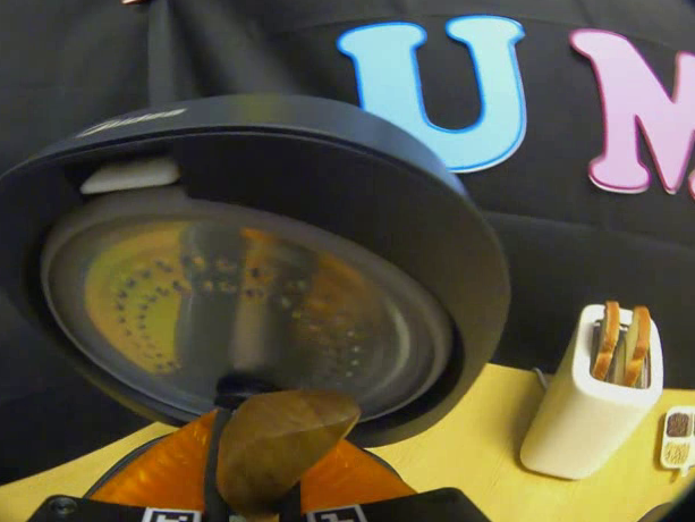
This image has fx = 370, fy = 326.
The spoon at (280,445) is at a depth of 7.6 centimeters.
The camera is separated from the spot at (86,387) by 70.5 centimeters.
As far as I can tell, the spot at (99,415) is 73.2 centimeters from the camera.
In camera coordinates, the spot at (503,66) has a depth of 51.8 centimeters.
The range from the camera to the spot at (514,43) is 48.8 centimeters.
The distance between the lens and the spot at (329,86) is 67.5 centimeters.
